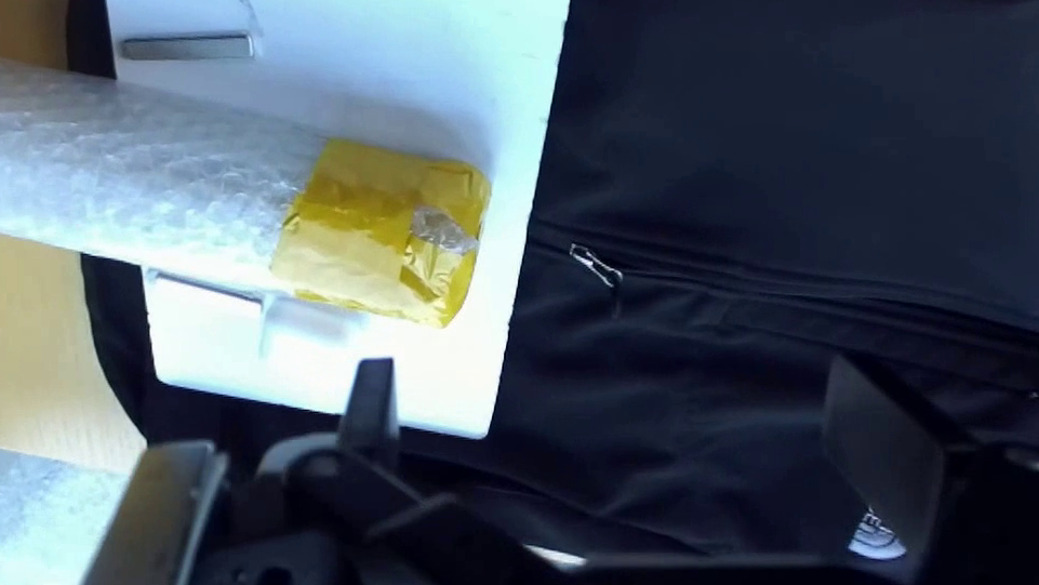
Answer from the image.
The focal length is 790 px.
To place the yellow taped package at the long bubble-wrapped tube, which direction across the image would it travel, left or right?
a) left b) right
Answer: a) left
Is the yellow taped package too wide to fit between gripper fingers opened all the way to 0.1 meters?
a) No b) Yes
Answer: a) No
